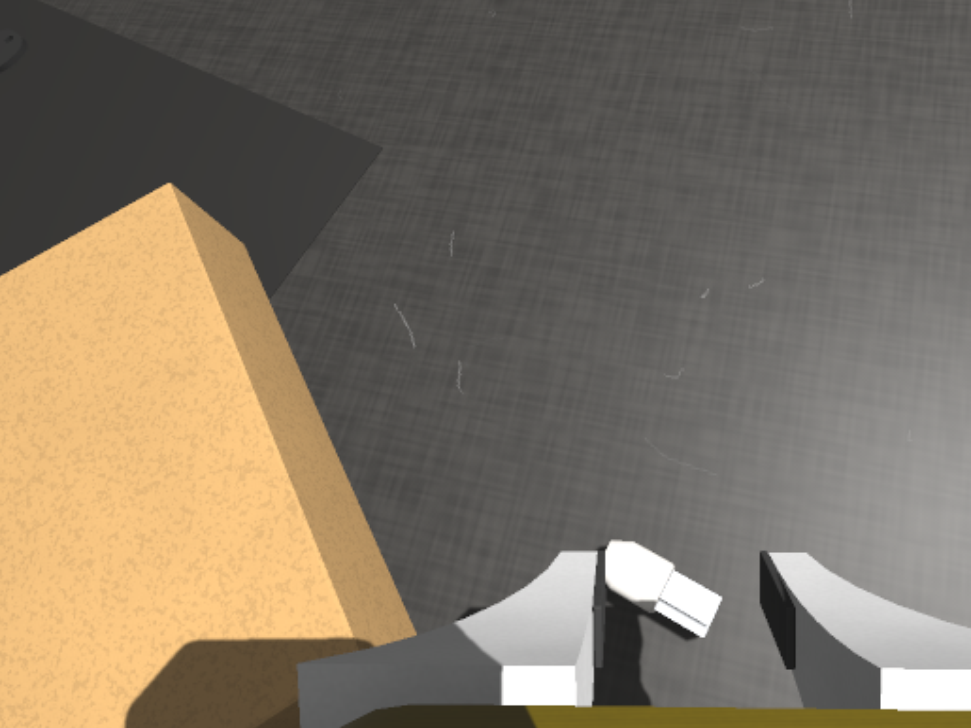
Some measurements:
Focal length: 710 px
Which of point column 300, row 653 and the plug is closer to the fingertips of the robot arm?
That would be the plug.
